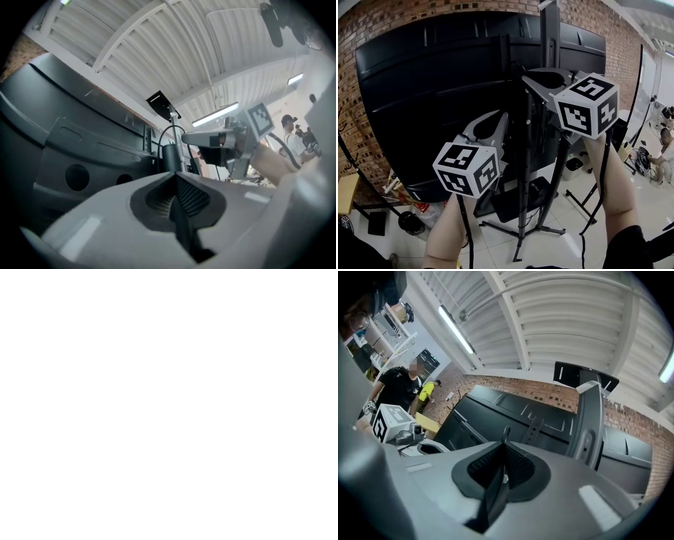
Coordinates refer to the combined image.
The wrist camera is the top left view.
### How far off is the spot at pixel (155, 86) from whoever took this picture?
It's roughly 1.35 m from the lens.

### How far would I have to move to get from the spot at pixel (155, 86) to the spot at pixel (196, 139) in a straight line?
Estimated: 1.53 m.

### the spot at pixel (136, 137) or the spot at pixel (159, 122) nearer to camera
The spot at pixel (136, 137) is in front.

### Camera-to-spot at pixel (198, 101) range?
It's roughly 1.75 m from the lens.

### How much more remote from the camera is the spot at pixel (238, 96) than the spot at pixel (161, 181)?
Depth difference is 1.53 m.

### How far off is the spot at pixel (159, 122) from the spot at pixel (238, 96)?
Best guess: 2.19 m.

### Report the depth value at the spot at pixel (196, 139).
Depth: 0.15 m.

